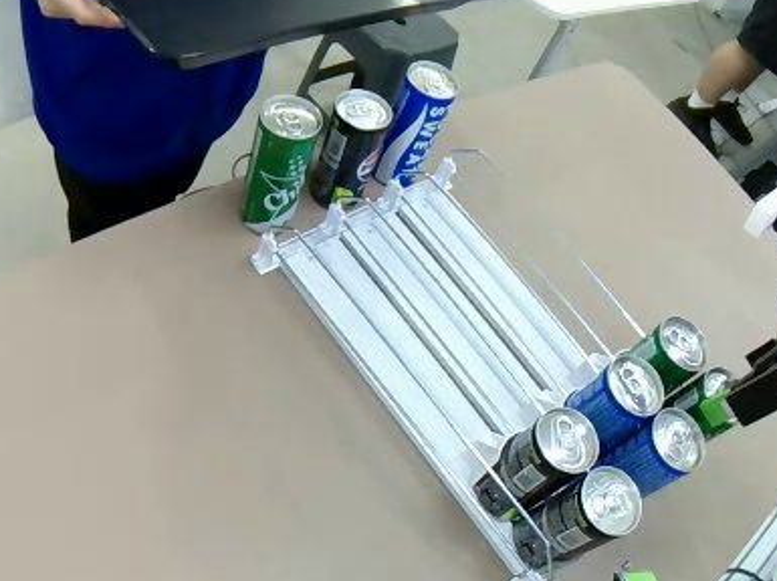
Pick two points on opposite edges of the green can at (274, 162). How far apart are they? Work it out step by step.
Real size ≈ 4.6 cm
Edges: (253, 156), (305, 172)
Size in pixels = √((305 - 253)² + (172 - 156)²) = 54 px
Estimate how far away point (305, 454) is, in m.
0.59
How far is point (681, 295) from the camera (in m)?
0.80
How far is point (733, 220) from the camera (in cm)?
89.7
